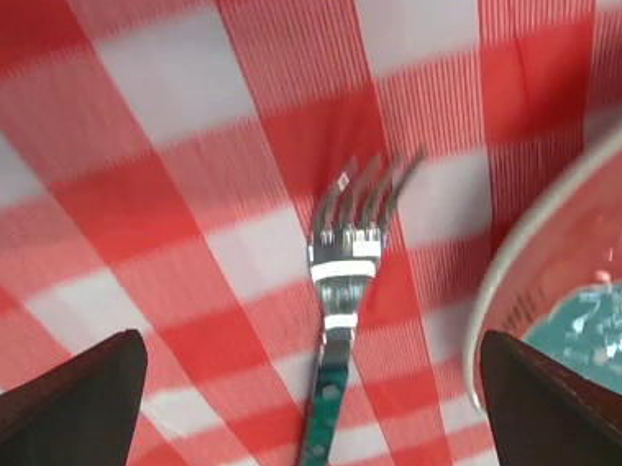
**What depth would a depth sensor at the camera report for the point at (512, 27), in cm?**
15.8

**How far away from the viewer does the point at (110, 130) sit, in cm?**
15.5

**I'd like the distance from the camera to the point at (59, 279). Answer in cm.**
18.5

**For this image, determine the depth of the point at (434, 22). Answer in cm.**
15.3

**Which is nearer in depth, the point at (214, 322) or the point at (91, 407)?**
point at (91, 407)

